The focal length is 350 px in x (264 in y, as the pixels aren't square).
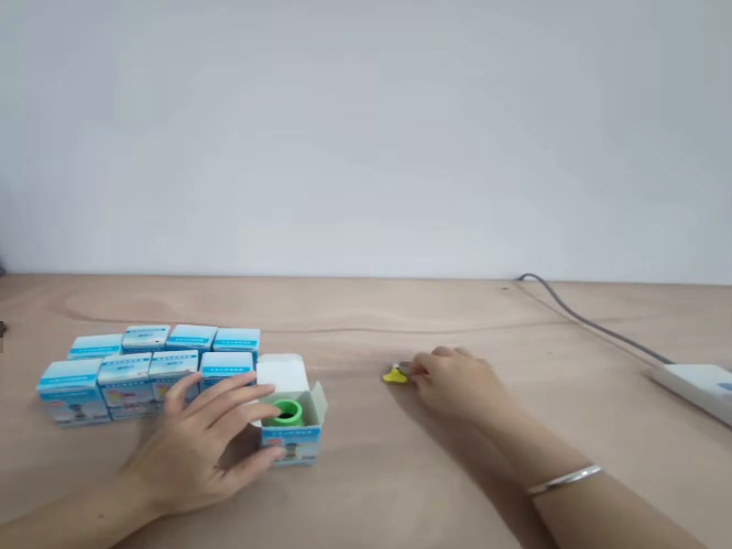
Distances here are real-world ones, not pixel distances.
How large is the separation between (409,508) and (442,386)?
0.130 metres

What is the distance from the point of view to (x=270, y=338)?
455mm

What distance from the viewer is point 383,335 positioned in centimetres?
51.3

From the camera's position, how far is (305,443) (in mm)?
261

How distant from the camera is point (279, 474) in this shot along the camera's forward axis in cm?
26.3

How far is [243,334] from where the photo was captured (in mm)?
351

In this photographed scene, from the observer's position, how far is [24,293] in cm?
44.2

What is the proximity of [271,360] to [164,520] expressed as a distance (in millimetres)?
174

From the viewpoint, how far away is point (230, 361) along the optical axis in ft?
1.011

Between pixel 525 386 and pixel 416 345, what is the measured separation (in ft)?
0.426

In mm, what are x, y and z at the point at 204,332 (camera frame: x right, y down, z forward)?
(-170, 81, 341)

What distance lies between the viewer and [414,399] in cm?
38.5

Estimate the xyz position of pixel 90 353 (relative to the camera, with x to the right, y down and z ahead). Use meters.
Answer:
(-0.260, 0.099, 0.275)

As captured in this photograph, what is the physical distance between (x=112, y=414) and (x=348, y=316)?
1.168 feet

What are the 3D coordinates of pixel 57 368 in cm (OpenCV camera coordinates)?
(-27.5, 11.2, 25.1)

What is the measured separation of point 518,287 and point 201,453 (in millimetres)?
694

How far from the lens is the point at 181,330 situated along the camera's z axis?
337 millimetres

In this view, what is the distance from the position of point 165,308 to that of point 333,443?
352 mm
